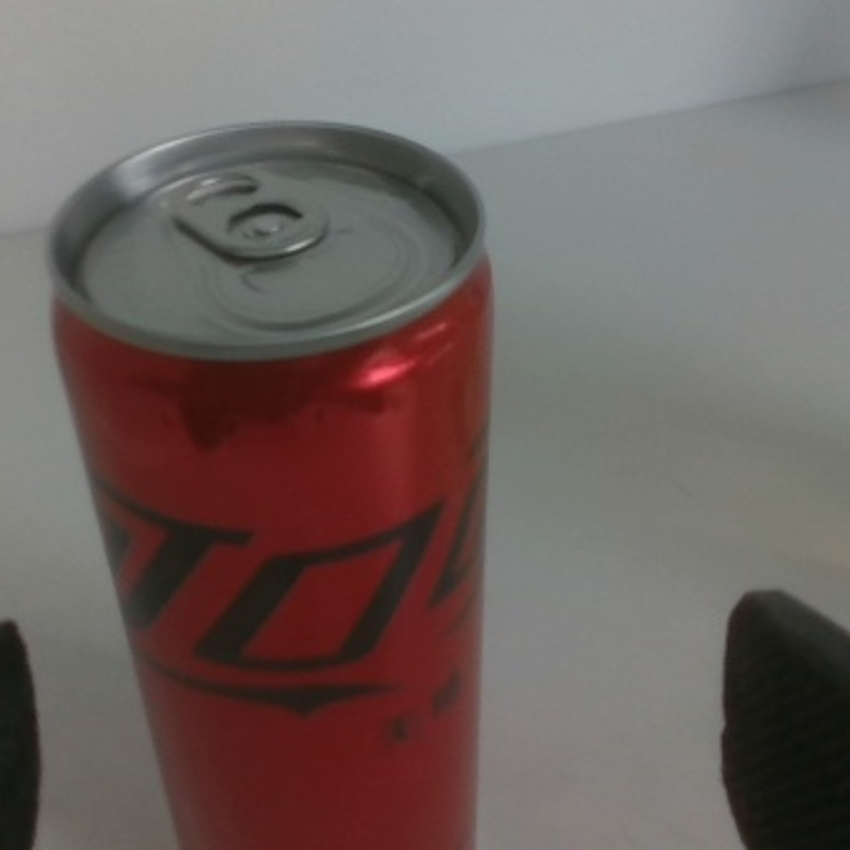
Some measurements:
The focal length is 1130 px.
Seen from the hand camera, aiming at the red can calls for a shift up.
The gripper's remaining advance to be level with the red can is 1.8 centimetres.
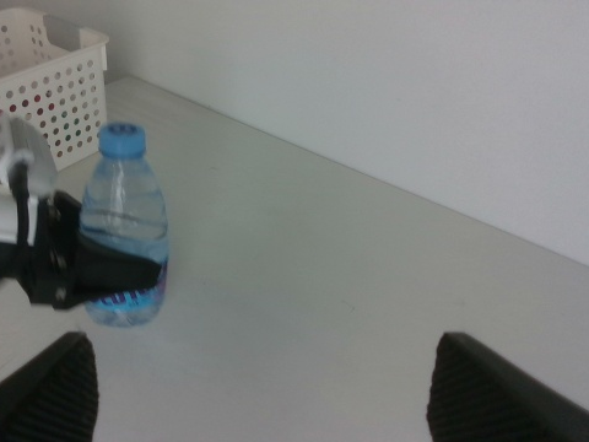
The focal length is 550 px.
The gripper's remaining advance to be level with the bottle is 29.4 centimetres.
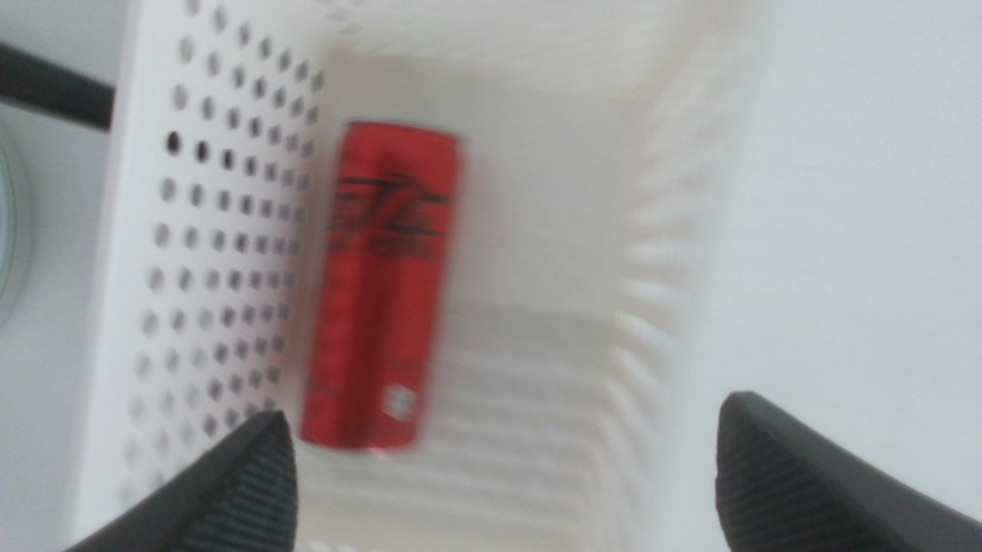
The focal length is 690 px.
The gripper's remaining advance to be level with the dustbin is 12.3 centimetres.
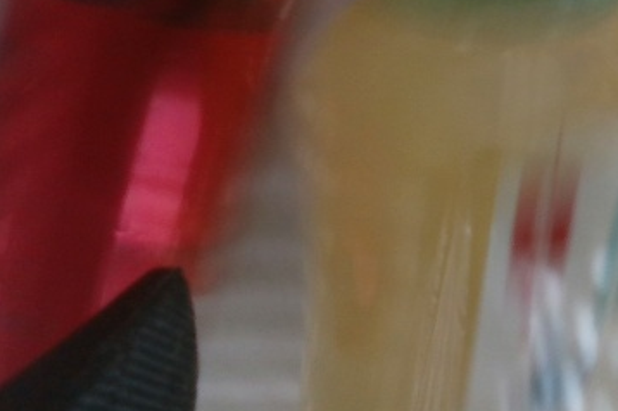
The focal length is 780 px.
The gripper's remaining advance to be level with the slim red can at [119, 68] is 8.2 centimetres.
